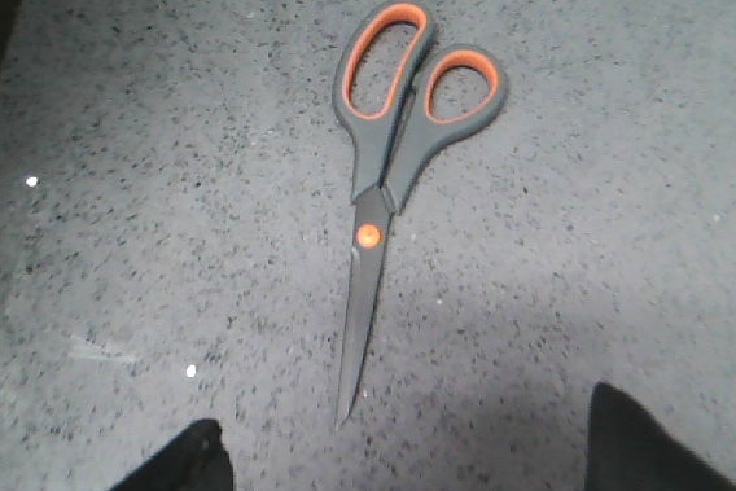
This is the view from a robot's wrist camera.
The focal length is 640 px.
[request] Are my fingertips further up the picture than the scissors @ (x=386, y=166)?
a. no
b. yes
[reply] a
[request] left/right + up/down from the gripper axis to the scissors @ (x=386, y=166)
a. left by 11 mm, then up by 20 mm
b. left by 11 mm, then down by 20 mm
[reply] a
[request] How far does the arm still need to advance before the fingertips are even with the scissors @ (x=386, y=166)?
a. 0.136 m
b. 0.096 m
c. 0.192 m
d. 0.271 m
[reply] c
